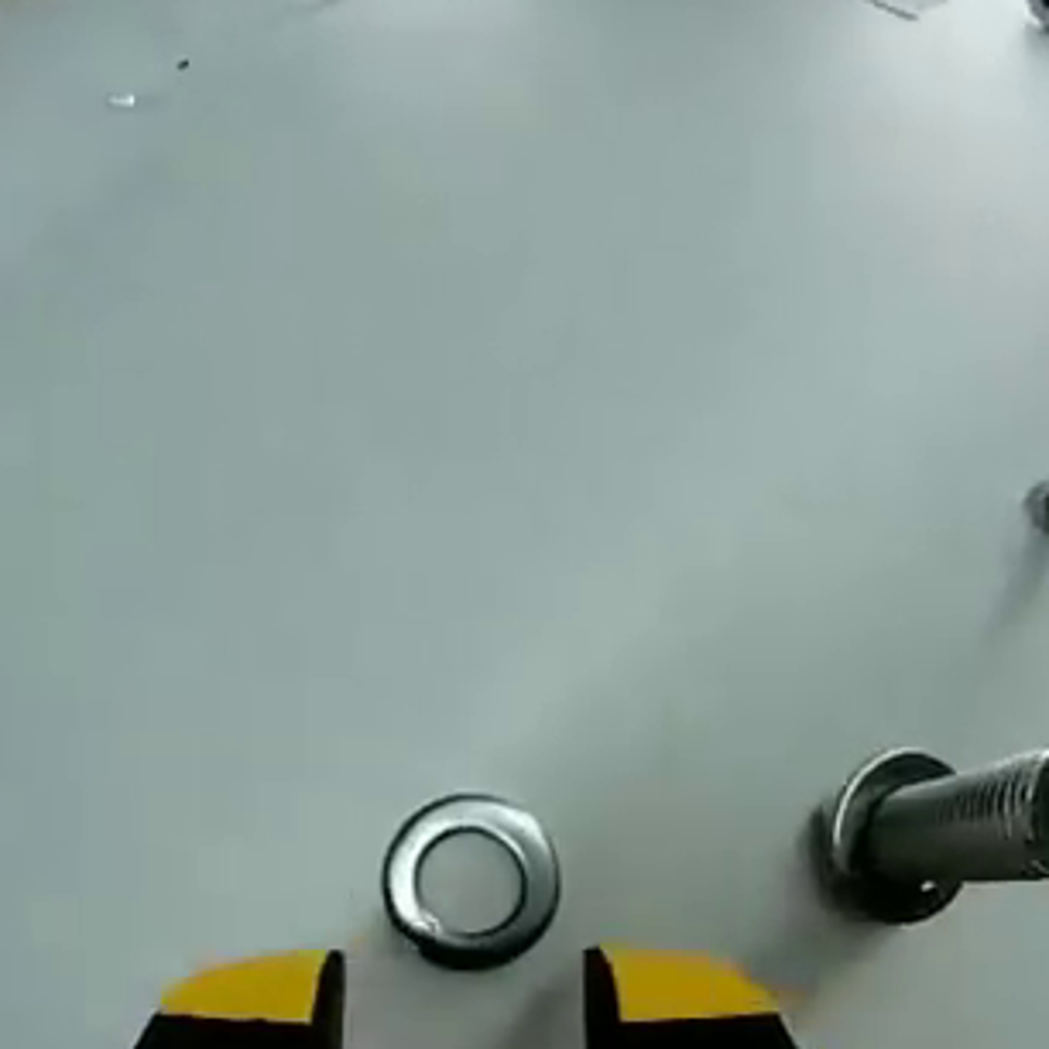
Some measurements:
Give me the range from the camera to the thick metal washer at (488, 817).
Around 5.8 in
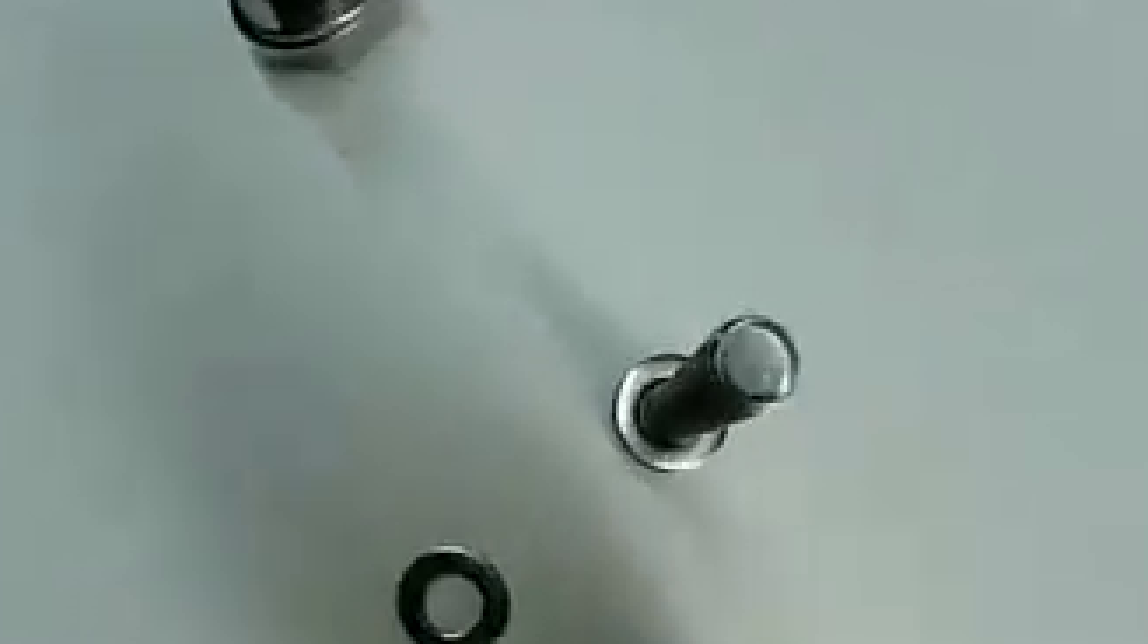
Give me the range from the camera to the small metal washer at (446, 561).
Around 4.8 in
